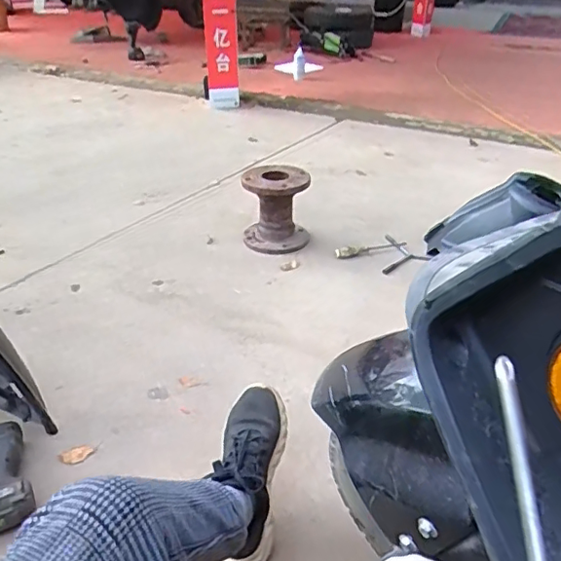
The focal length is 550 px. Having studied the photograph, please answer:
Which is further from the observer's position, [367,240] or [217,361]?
[367,240]

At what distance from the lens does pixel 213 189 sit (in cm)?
181.1

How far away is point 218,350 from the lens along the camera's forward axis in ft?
3.841

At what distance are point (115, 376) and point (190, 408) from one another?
0.188m

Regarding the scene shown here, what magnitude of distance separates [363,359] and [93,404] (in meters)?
0.611

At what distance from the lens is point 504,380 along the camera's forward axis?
0.214 metres

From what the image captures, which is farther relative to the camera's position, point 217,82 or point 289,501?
point 217,82

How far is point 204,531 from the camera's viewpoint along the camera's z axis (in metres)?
0.527

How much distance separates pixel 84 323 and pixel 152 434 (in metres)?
0.434

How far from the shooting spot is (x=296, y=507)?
87.3 centimetres

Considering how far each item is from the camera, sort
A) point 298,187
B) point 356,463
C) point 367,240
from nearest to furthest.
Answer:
point 356,463, point 298,187, point 367,240

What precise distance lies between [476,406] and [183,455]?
2.376ft

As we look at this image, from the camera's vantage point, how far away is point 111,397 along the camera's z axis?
1.063 m

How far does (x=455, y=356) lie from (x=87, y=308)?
47.75 inches

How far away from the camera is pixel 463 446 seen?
0.266 meters

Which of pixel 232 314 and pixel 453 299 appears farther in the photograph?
pixel 232 314

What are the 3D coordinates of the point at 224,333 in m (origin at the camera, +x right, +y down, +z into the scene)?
(-0.122, 0.116, 1.208)

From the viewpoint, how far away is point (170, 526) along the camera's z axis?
43.5 cm

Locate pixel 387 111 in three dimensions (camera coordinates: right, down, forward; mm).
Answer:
(482, -764, 2508)

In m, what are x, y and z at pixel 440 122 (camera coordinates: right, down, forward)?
(0.667, -0.659, 2.307)

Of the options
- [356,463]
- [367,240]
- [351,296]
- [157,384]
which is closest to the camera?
[356,463]

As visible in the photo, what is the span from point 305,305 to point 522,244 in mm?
1062

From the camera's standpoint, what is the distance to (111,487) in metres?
0.401
